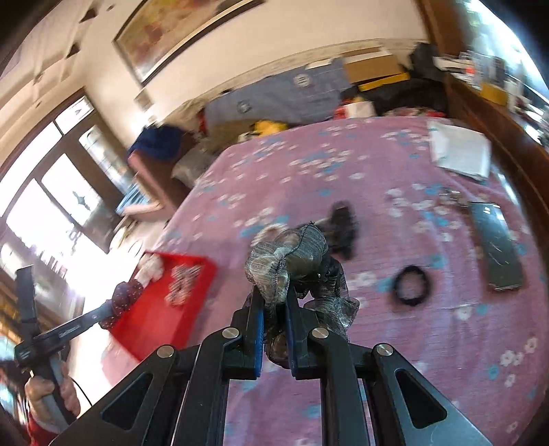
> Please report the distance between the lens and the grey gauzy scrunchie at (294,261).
4.3 inches
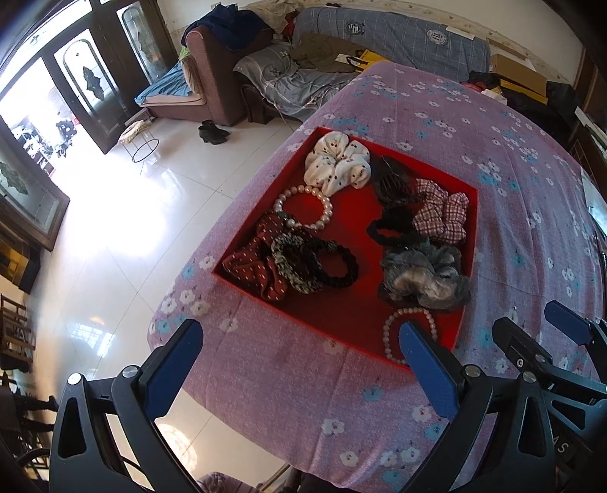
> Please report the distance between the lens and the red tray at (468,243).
8.3 inches
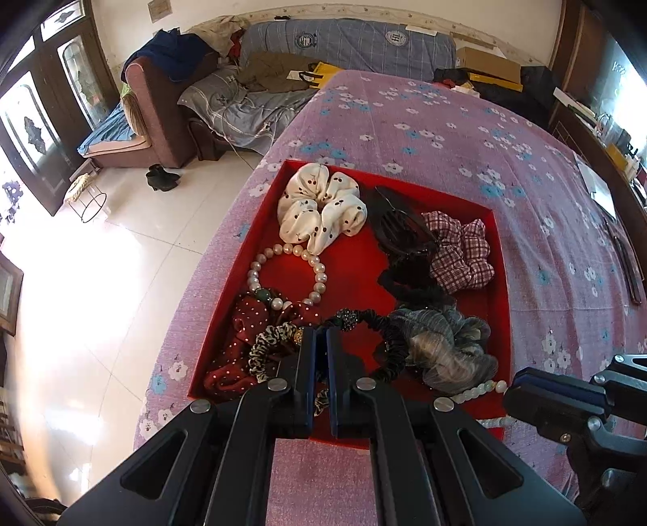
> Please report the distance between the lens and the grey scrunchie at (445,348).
4.8 inches
